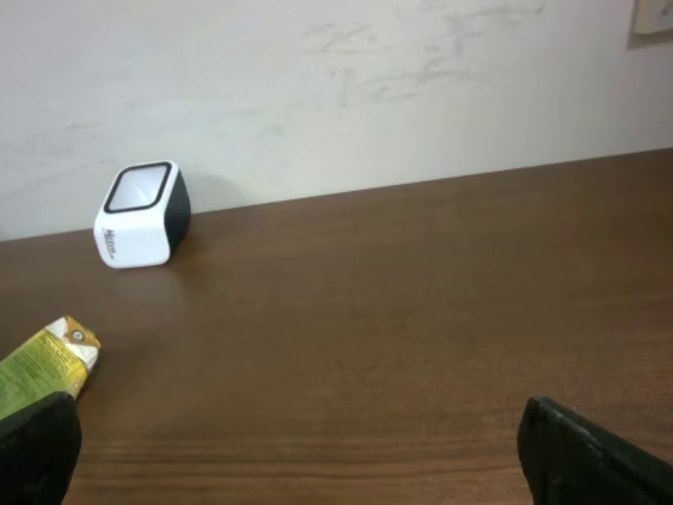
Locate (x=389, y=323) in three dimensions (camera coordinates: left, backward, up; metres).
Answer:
(-0.043, -0.383, -0.059)

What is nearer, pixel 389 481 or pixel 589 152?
pixel 389 481

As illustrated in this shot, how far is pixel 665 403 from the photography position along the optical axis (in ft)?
0.949

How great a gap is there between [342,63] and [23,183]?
19.05 inches

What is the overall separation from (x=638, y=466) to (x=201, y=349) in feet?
1.169

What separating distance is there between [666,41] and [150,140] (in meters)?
0.632

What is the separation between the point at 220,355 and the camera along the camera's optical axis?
373 mm

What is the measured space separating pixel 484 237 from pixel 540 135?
0.688ft

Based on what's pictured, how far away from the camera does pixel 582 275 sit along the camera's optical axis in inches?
16.00

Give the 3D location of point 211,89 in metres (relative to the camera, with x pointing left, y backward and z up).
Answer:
(0.159, -0.561, 0.206)

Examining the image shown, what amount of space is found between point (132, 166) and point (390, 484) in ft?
1.747

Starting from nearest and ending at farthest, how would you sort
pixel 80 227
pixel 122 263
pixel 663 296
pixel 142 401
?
pixel 142 401 → pixel 663 296 → pixel 122 263 → pixel 80 227

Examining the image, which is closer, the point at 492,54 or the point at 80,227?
the point at 492,54

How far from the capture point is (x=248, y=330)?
39.8 centimetres

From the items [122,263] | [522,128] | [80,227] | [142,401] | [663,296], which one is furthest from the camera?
[80,227]

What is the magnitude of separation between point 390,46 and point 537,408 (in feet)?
1.727

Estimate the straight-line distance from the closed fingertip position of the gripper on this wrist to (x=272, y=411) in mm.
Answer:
237

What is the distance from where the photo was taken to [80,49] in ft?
1.749

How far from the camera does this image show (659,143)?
60.8 cm

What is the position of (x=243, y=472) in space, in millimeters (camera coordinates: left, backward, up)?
(58, -277, -136)

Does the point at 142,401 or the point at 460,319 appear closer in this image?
the point at 142,401

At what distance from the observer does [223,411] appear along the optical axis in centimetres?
32.0

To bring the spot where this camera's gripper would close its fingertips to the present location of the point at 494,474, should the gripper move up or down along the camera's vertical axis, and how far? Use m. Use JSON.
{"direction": "down", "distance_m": 0.089}

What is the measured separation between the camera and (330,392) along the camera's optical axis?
32.6 cm

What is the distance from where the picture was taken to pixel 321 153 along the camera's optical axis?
607mm

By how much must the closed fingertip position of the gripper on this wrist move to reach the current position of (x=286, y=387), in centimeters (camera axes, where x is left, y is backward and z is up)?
(2.9, -23.8, -6.5)

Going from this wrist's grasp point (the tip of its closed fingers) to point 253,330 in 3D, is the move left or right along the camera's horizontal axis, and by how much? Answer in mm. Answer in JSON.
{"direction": "left", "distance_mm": 66}
